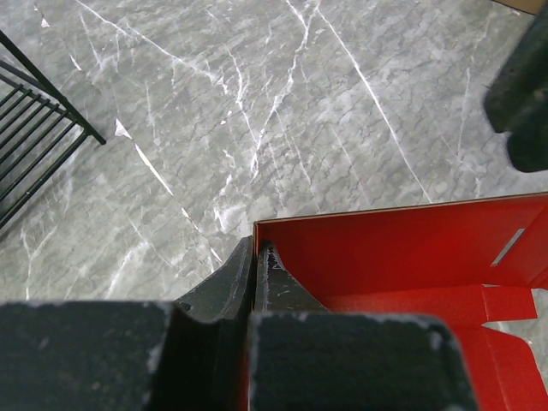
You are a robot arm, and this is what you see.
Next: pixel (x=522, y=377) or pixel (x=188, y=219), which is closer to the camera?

Pixel (x=522, y=377).

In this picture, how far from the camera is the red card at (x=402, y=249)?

About 165 mm.

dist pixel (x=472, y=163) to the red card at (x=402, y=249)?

About 122 mm.

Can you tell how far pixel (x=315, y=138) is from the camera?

About 264 mm.

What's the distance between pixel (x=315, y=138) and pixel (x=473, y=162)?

About 116 mm.

